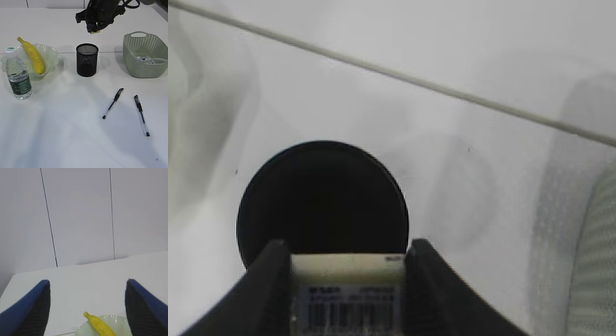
### The plate seen at [177, 97] - right of the hand or not?
no

### The distance from the gripper fingertips to the basket seen at [608, 266] is what?
201 mm in a straight line.

### I want to know how far the plate seen at [177, 97] is from the camera.
I'd estimate 304 mm.

### In the wrist image, what vertical offset does the white eraser seen at [349, 313] have from the end effector's pointing axis?
Moving 9 mm down aligns it.

